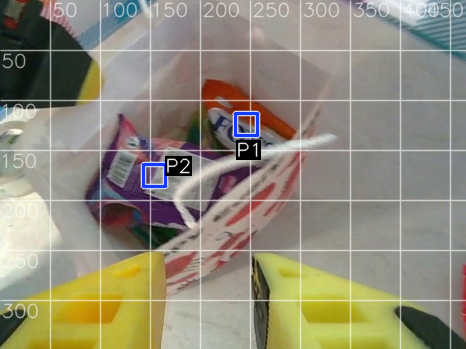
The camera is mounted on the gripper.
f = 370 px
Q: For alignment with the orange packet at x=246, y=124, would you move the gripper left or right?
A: right
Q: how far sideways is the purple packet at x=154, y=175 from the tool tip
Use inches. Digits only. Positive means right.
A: -2
